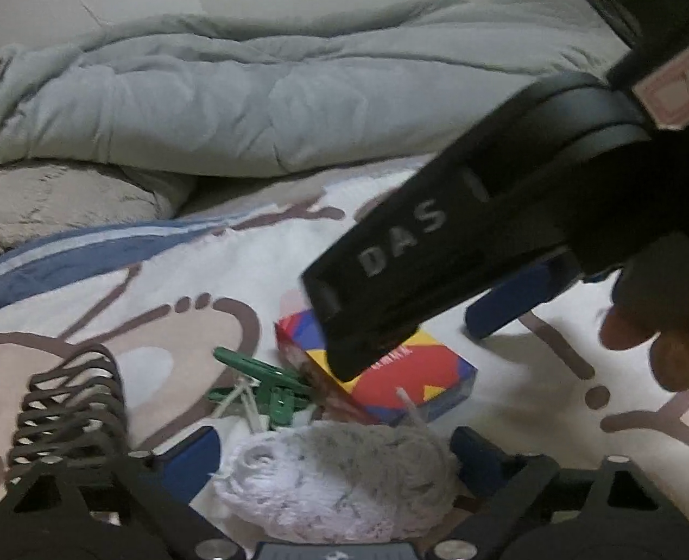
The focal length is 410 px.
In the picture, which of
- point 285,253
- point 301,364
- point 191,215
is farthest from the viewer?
point 191,215

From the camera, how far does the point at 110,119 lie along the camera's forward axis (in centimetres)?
35.6

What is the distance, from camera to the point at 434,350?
187mm

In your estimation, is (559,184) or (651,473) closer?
(559,184)

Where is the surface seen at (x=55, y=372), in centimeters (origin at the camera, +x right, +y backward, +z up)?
(-15.5, -17.3, -4.4)

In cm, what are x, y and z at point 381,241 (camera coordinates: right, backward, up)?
(0.8, -9.0, 0.9)

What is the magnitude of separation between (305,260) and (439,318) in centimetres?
10.1

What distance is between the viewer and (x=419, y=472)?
0.377 ft

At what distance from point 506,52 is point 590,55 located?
21.6cm

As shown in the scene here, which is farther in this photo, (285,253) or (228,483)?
(285,253)

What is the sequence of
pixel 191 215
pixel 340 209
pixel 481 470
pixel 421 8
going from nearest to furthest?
pixel 481 470, pixel 340 209, pixel 191 215, pixel 421 8

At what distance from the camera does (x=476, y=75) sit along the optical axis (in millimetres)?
529

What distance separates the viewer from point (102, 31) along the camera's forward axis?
0.53 meters

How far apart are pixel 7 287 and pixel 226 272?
0.22m

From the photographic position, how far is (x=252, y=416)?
178mm

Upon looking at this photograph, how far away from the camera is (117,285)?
0.28 m

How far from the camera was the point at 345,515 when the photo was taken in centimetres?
10.7

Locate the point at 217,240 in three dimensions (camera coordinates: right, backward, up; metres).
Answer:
(-0.097, -0.303, 0.032)

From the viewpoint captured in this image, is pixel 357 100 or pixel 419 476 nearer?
pixel 419 476

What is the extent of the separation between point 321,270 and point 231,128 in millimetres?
384

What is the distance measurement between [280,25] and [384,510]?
0.79 m

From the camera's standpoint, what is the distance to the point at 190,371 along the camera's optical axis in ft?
0.69

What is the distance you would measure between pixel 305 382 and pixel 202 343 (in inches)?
3.02
